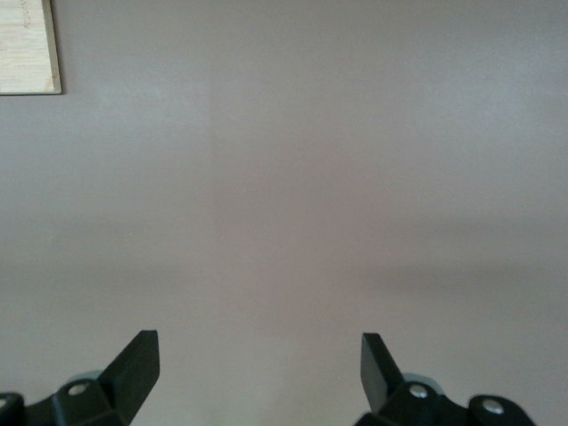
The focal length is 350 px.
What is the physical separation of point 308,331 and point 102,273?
0.362 meters

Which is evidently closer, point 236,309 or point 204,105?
point 204,105

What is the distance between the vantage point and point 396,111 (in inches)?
19.66

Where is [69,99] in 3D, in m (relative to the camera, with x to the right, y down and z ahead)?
(-0.330, -0.175, 0.529)

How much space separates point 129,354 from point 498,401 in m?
0.122

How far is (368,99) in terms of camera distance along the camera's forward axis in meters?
0.499

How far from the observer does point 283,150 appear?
522 millimetres

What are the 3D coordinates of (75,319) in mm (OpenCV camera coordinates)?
(-367, 188, 604)

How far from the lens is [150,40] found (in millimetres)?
504

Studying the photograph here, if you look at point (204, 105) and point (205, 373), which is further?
point (205, 373)

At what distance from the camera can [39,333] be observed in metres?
0.614

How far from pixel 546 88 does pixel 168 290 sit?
64.8 centimetres

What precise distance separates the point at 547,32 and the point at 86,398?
63.1cm

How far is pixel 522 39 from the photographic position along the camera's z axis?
46.9 cm

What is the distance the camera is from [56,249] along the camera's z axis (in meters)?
0.580

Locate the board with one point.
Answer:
[27, 48]

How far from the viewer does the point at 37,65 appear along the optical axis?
0.513 m

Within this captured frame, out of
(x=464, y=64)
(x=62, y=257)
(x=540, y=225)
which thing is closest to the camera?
(x=464, y=64)
